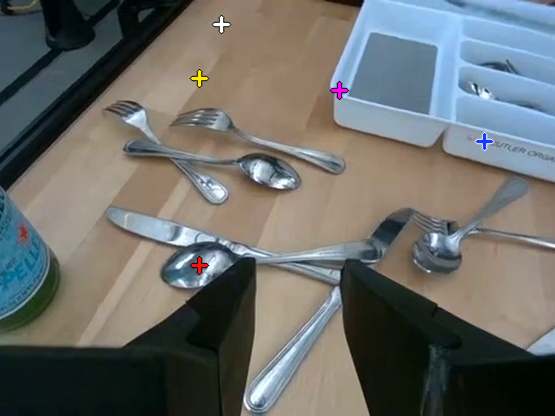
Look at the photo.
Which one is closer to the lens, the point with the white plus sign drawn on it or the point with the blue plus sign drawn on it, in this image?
the point with the blue plus sign drawn on it
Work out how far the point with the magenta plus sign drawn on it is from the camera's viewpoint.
41.2cm
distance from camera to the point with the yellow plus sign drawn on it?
45.7cm
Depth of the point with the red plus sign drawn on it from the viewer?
29.9cm
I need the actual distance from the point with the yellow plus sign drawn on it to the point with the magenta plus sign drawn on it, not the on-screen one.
17.3cm
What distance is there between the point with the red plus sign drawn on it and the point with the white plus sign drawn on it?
39.2cm
